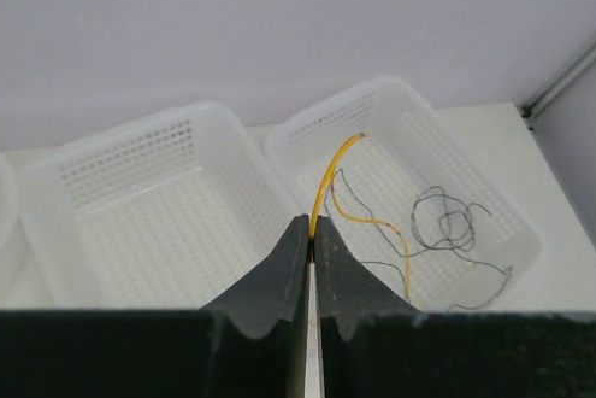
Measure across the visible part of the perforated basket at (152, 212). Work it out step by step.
Actual size ≈ 26.8 cm
Opposite edges: (37, 259), (273, 176)
Size in the image = √((273 − 37)² + (259 − 176)²) = 250 px
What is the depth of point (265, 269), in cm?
9.9
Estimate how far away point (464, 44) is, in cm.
70.3
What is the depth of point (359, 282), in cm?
9.0
